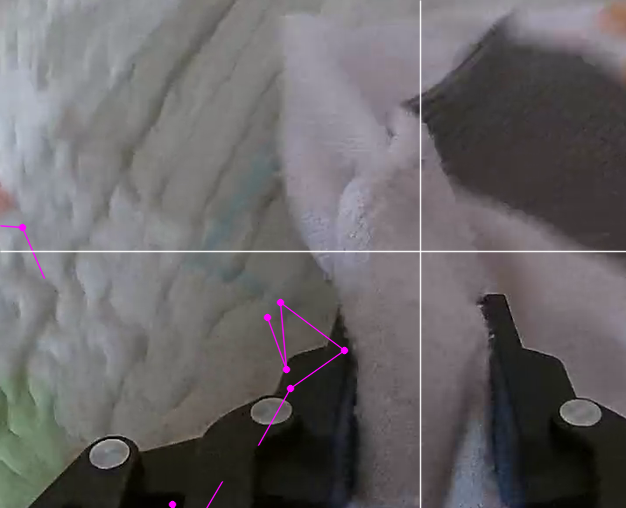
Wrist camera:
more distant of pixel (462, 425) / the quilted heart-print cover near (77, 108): the quilted heart-print cover near (77, 108)
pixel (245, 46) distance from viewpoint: 235 mm
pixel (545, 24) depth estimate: 195 mm
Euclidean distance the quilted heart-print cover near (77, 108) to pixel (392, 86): 144 mm
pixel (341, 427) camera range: 82 mm
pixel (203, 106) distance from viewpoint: 225 mm
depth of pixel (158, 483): 74 mm
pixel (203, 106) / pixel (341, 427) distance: 177 mm
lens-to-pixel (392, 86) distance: 200 mm
